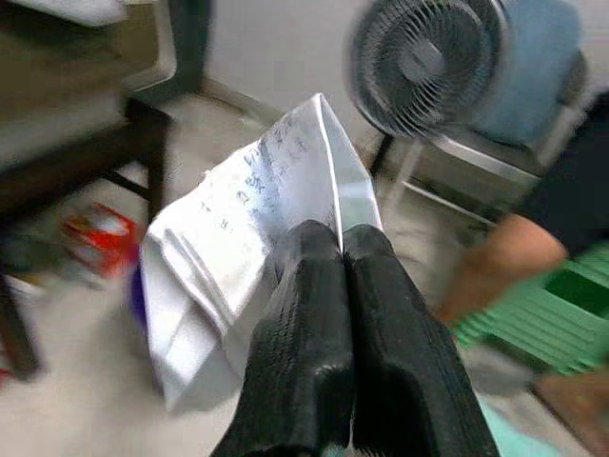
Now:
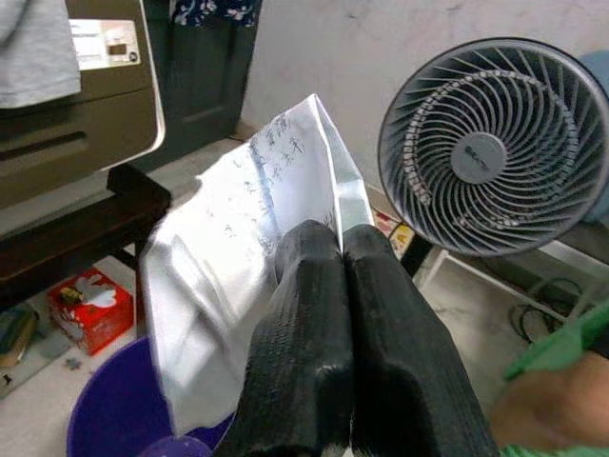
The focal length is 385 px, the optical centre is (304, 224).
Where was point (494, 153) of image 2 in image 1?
[433, 60]
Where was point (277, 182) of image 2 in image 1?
moved
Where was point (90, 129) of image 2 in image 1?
[122, 48]
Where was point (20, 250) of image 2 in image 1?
[66, 154]
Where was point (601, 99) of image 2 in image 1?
[502, 13]
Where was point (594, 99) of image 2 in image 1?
[497, 13]
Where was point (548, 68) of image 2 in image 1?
out of view
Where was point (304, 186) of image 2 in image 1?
moved
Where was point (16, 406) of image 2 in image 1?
[48, 315]
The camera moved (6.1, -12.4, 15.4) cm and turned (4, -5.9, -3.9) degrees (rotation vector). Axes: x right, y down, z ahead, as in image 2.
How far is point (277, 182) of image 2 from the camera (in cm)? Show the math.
Same point in image 1: it moved, so can't triangulate
Depth by eye ≈ 12.8 cm
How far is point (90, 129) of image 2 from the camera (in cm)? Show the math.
Same point in image 1: (122, 48)
Lens distortion: small
Corrected for the turn = (122, 48) rotated by (-4, 5.9, 3.9) degrees = (183, 76)
Shift in x = 183 - 90 = 93 px
Pixels from centre = 183 - 304 = -121 px
Depth = (focal length · move right - pixels from centre · move ahead) / shift = (385 · 6.1 - (-121) · 15.4) / 93 = (2348.5 - (-1863.4)) / 93 = 4211.9 / 93 = 45.3 cm
